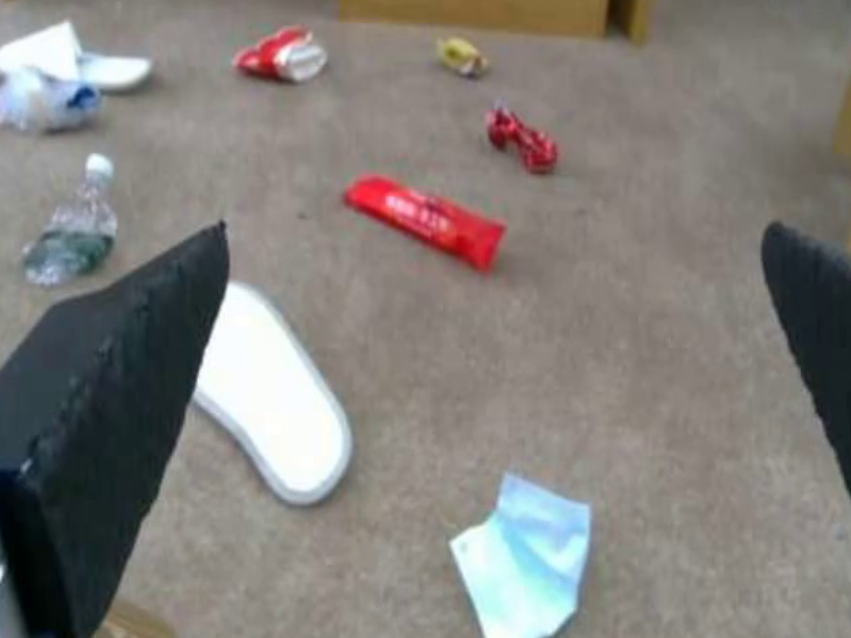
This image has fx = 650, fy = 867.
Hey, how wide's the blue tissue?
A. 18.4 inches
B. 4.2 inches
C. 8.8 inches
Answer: B
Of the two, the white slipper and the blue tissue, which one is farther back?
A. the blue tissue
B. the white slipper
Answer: B
